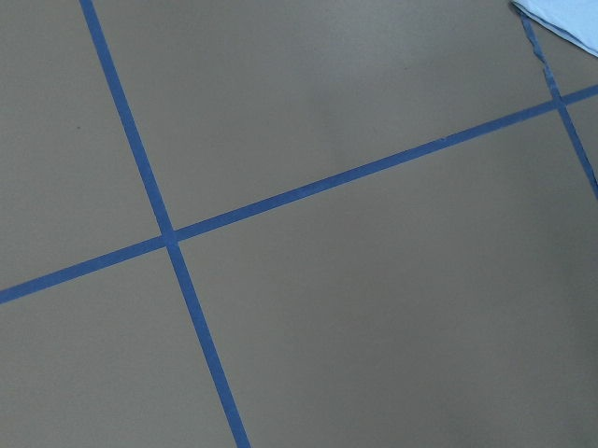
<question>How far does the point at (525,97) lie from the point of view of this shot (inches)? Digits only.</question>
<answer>17.2</answer>
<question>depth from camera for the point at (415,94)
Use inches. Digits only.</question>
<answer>16.4</answer>
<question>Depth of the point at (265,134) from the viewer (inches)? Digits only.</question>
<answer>15.3</answer>
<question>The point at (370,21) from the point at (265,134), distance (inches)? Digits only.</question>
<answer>6.1</answer>
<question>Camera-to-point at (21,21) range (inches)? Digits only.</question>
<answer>14.4</answer>
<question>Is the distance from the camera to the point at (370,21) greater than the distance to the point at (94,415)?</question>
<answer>yes</answer>
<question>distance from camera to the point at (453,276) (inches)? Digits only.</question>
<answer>15.8</answer>
